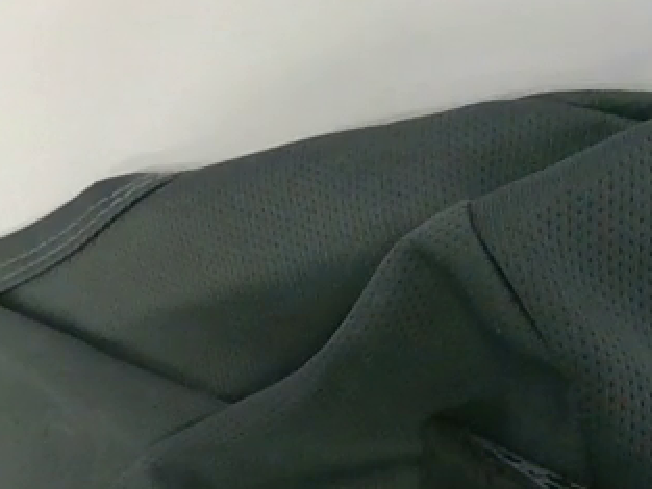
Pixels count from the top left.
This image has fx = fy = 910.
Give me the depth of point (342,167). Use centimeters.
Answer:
15.9cm
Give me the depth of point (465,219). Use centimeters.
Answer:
14.4cm
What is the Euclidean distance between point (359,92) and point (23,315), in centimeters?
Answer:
8.6cm
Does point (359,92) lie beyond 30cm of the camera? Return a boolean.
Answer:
False
